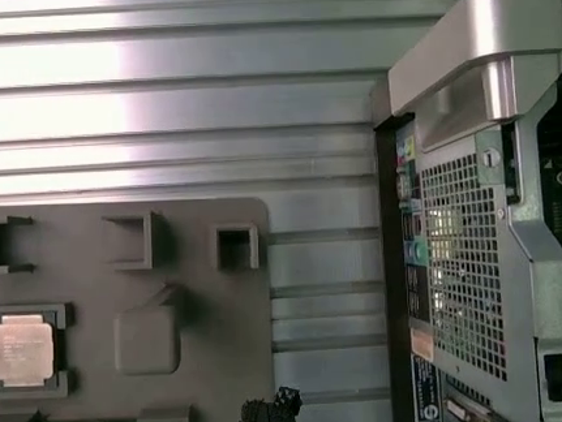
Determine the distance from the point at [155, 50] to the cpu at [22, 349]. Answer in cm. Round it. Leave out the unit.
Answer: 24
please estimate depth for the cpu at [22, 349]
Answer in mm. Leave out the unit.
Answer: 340
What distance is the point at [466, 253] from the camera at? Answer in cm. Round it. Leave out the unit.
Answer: 28
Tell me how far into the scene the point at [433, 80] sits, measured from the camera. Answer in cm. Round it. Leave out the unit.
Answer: 27
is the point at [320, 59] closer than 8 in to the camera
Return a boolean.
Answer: false
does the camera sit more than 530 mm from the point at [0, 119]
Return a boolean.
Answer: false
